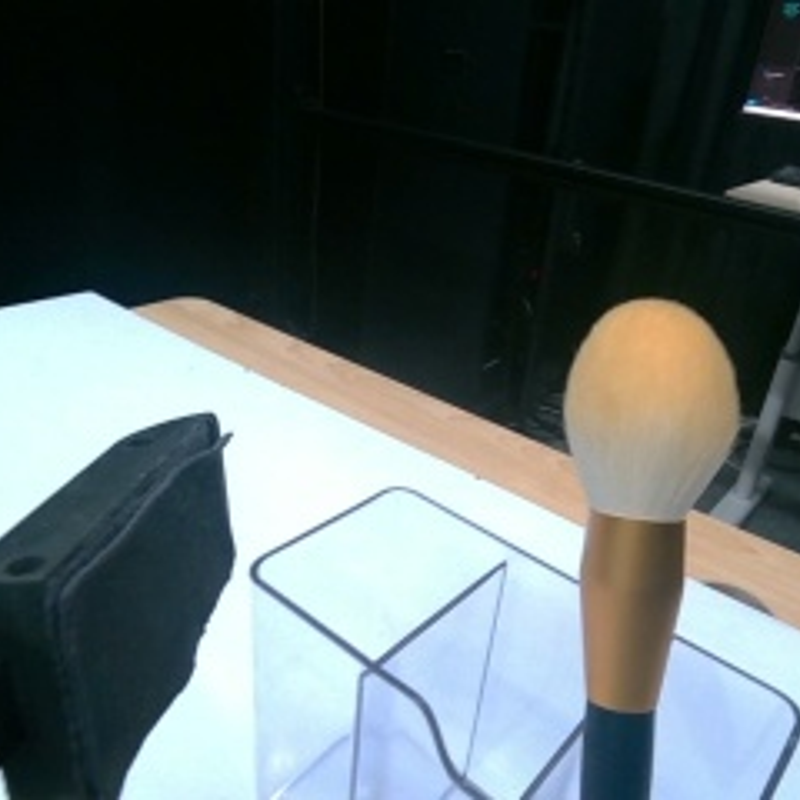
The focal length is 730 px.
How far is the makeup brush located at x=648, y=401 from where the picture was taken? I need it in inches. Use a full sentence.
From the lens, the makeup brush located at x=648, y=401 is about 6.2 inches away.
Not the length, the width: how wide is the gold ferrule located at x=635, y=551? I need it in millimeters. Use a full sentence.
A gripper closing on the gold ferrule located at x=635, y=551 needs an opening of about 20 millimeters.
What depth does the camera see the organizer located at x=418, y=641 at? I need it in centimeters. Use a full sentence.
From the lens, the organizer located at x=418, y=641 is about 18.4 centimeters away.
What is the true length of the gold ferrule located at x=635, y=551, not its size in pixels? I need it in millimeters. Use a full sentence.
The estimated length of the gold ferrule located at x=635, y=551 is 45 millimeters.
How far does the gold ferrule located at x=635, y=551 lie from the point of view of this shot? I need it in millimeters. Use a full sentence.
Seen from the camera, the gold ferrule located at x=635, y=551 lies at a depth of 164 millimeters.
